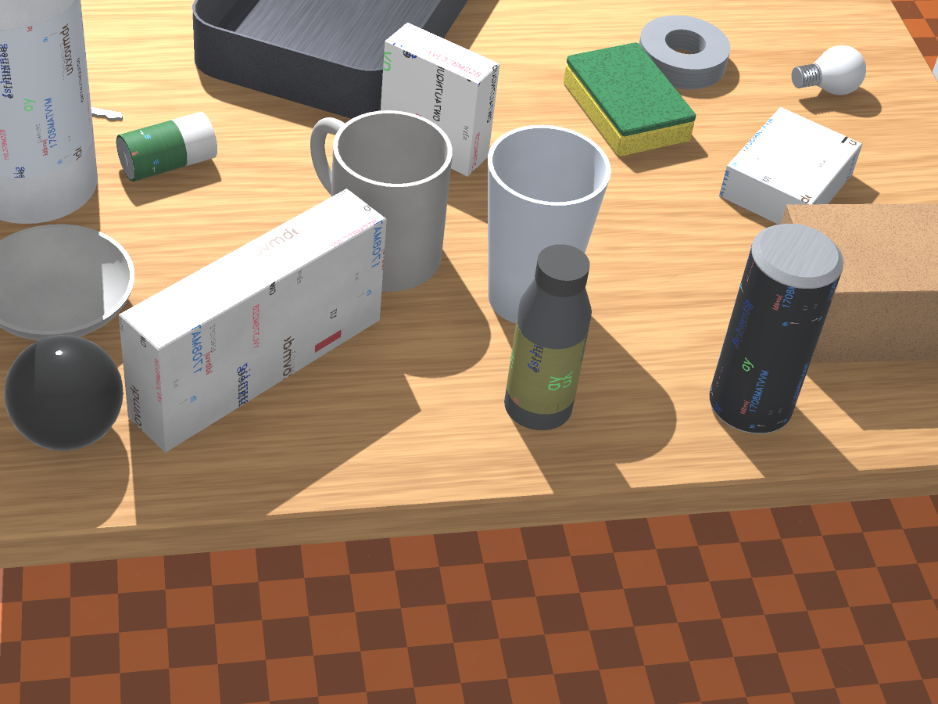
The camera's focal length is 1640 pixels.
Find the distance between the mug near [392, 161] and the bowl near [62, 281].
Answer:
22.8 cm.
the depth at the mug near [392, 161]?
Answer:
109.0 cm.
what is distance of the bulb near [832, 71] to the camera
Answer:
124.3 cm.
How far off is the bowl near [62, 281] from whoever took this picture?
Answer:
105.1 cm.
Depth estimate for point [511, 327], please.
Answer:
106.4 cm.
